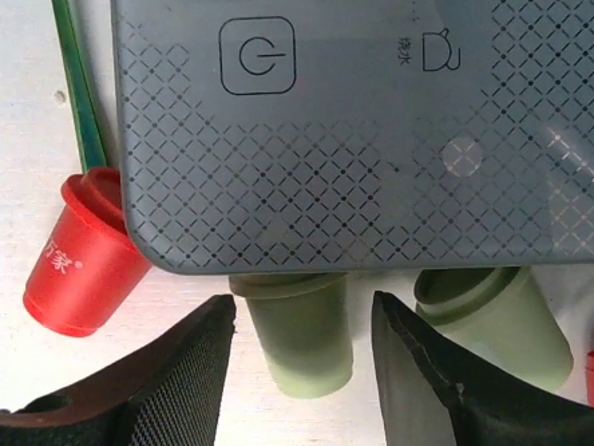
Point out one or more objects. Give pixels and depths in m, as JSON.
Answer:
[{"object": "cooker panel", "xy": [432, 94], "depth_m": 0.117}]

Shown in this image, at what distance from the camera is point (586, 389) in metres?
0.161

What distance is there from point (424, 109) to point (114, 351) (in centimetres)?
12.5

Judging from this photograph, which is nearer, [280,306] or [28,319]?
[280,306]

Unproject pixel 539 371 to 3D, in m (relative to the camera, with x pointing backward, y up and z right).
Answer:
(-0.145, -0.042, 0.068)

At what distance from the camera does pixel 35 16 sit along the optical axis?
16.6 centimetres

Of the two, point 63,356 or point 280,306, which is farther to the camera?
point 63,356

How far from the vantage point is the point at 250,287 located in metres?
0.133

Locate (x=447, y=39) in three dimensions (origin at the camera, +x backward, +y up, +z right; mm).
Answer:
(-116, 40, 33)

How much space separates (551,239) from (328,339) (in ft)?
0.207

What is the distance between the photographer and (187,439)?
9.8 centimetres

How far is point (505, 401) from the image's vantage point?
0.072 meters

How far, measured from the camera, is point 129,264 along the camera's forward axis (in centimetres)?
14.2

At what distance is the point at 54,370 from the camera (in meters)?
0.174

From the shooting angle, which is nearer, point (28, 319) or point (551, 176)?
point (551, 176)

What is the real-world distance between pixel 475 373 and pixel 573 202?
0.054m

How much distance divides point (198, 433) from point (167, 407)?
26 mm

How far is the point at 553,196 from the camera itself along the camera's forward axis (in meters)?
0.118
